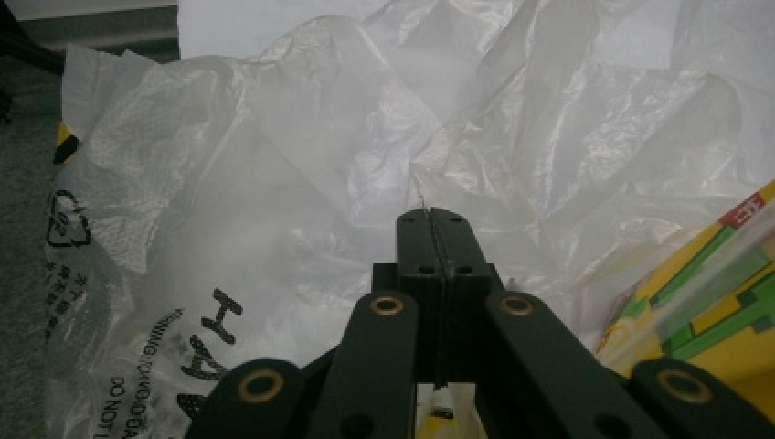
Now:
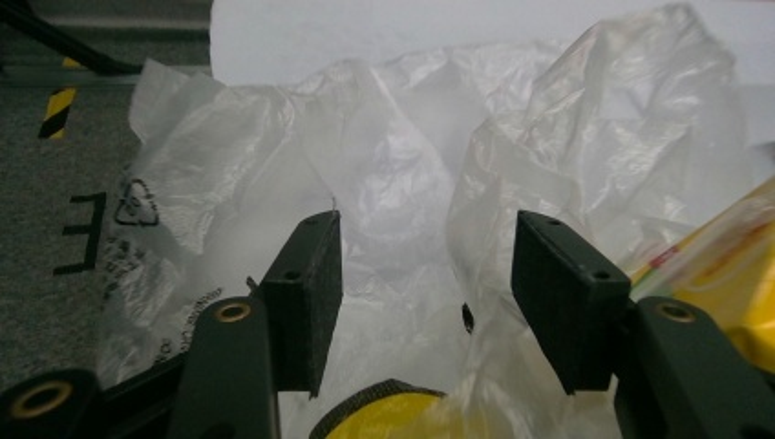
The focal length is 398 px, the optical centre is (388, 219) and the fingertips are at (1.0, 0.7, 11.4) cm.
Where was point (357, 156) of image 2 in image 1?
[342, 131]
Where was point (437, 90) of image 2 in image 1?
[434, 42]
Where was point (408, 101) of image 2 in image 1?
[401, 59]
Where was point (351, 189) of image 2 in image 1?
[337, 171]
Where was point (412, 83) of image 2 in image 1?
[402, 37]
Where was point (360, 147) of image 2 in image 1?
[346, 120]
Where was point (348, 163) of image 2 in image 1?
[330, 141]
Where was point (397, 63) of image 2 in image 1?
[383, 14]
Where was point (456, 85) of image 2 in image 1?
[451, 33]
